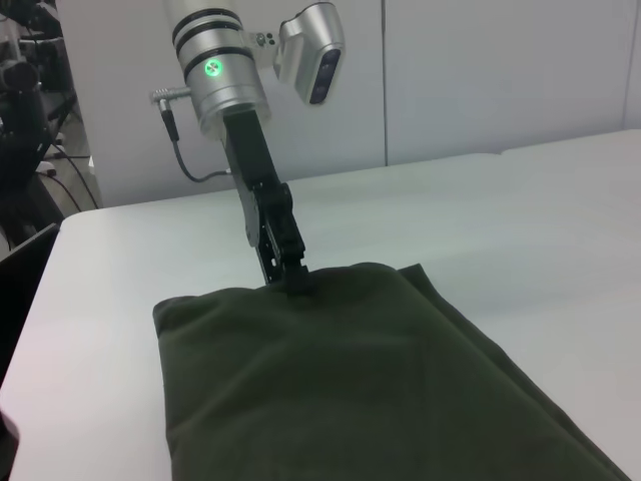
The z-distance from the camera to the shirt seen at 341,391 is 40 cm.
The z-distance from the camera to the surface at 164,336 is 48 cm.
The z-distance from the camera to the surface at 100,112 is 79 cm.
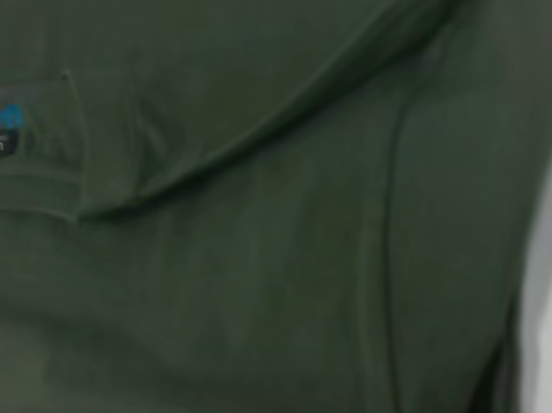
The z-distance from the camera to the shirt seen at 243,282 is 28 cm.
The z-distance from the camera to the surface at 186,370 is 28 cm.
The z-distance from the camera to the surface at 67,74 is 34 cm.
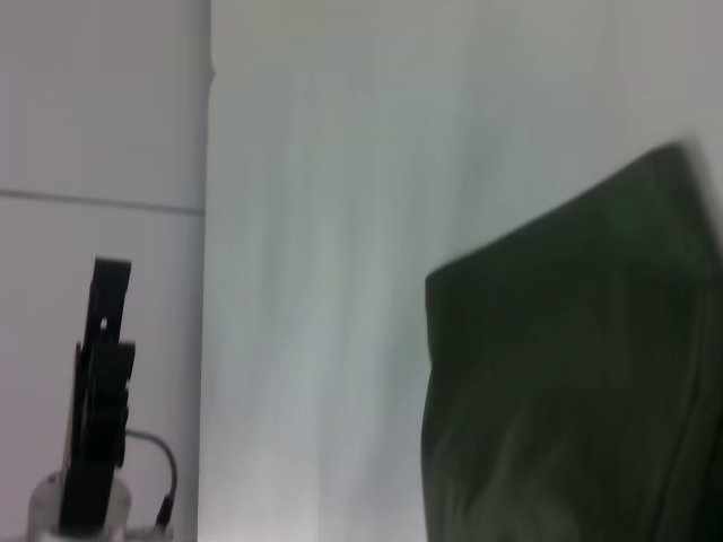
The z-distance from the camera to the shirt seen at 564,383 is 34 cm.
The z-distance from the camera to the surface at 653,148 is 31 cm.
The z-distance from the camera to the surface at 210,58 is 79 cm.
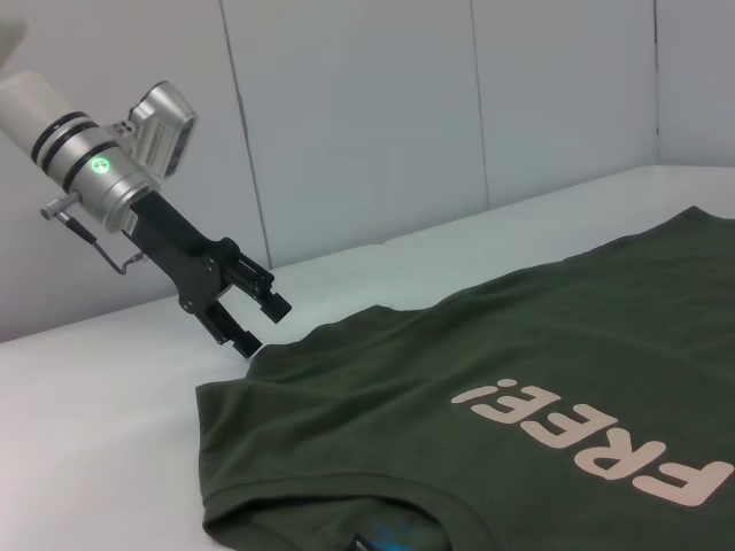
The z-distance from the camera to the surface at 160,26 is 84 cm.
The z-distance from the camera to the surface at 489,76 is 108 cm.
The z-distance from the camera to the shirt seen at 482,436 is 42 cm.
